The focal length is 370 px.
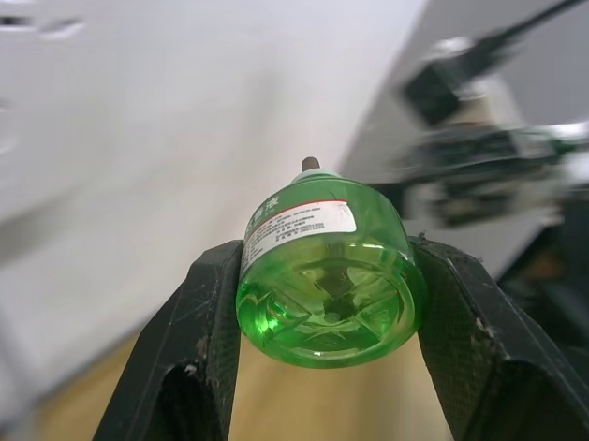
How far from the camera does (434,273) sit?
0.078 m

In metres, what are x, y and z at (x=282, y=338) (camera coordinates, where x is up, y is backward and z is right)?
(-0.027, -0.085, -0.003)

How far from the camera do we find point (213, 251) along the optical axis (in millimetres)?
88

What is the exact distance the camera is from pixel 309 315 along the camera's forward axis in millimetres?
83

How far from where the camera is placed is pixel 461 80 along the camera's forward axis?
0.219 meters

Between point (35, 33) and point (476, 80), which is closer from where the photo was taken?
point (35, 33)

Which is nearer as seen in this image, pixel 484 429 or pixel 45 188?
pixel 484 429

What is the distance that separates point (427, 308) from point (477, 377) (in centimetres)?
2.1

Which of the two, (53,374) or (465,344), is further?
(53,374)

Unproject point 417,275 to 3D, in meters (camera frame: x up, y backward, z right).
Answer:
(-0.011, -0.077, 0.025)

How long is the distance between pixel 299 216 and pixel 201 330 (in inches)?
1.23

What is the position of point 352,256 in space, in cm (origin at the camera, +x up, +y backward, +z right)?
(-0.7, -7.4, 1.1)

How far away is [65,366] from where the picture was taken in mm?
235

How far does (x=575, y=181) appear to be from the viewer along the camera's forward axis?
229mm

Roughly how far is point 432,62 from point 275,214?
19.4 cm

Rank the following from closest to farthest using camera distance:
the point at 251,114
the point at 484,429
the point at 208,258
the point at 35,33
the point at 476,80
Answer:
the point at 484,429, the point at 208,258, the point at 35,33, the point at 476,80, the point at 251,114

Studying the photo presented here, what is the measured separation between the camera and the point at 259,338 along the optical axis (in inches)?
3.33

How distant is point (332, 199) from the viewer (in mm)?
83

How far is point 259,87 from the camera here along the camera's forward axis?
0.899 ft

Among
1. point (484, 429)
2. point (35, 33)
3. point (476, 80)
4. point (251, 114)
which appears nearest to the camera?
point (484, 429)

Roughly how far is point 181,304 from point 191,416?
0.061 ft

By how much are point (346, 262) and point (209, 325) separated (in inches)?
1.14
